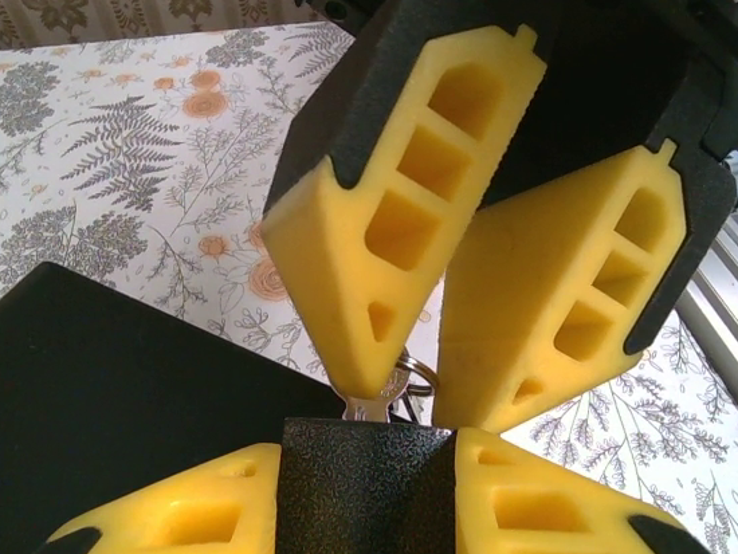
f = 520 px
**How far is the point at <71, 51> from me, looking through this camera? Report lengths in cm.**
52.9 cm

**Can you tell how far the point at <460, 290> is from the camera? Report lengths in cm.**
12.3 cm

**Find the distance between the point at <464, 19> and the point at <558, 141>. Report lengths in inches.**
1.8 in

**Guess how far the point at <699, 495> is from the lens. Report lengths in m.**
0.276 m

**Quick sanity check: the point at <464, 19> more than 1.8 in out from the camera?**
yes

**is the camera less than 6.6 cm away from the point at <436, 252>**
no

